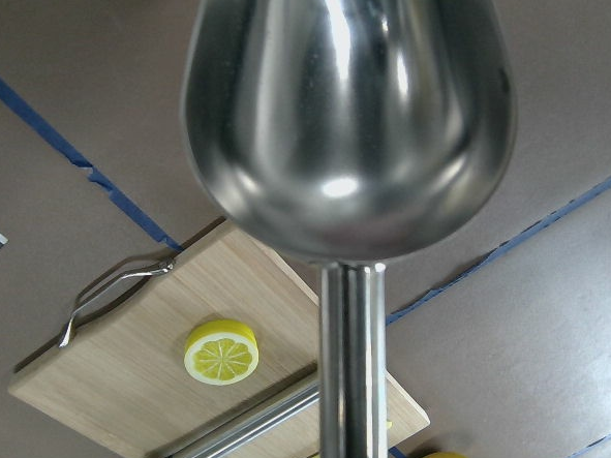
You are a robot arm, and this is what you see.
From this vantage point, how far off is the surface at (350, 438)? Reply in plain English. Answer: In this image, the depth of the surface at (350, 438) is roughly 0.109 m.
Of the surface at (53, 62) and the surface at (215, 151), which sits deeper in the scene? Reply in plain English. Answer: Between the surface at (53, 62) and the surface at (215, 151), the object deeper in the scene is the surface at (53, 62).
At what distance from the camera does the surface at (511, 338) appear? Reply in plain English. Answer: The depth of the surface at (511, 338) is 0.492 m.
Give me the depth of the surface at (507, 210). Reply in plain English. Answer: The surface at (507, 210) appears at a camera distance of 0.406 m.
the depth at the surface at (121, 217)? Reply in plain English. Answer: From the viewpoint of this photo, the surface at (121, 217) is 0.344 m away.
